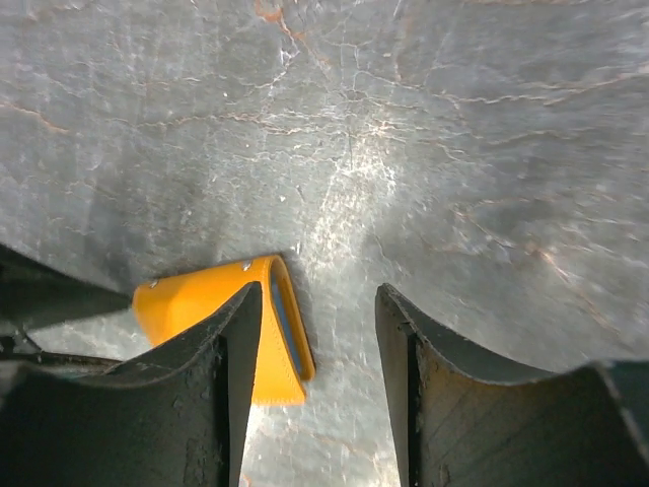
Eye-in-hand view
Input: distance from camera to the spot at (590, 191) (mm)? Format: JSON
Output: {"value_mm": 151}
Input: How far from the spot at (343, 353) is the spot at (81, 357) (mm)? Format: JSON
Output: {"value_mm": 145}
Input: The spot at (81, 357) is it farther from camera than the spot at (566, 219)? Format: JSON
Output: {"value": true}
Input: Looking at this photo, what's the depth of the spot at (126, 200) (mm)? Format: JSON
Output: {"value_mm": 253}
